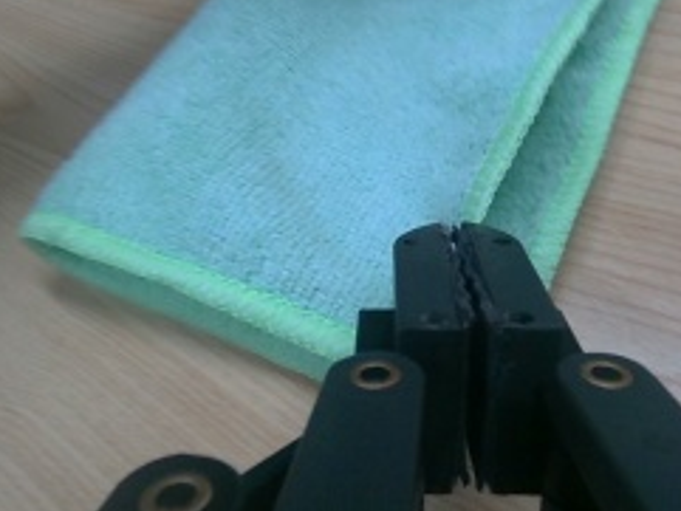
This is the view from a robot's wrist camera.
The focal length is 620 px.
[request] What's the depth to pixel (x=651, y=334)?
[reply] 4.2 inches
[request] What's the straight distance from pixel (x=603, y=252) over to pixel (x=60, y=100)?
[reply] 7.4 inches
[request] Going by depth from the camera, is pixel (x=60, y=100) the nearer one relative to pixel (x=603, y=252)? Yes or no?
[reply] No
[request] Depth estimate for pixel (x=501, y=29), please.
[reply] 5.8 inches
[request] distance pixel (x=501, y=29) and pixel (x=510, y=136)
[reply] 1.8 inches
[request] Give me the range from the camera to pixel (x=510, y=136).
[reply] 4.6 inches
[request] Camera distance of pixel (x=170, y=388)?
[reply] 5.4 inches
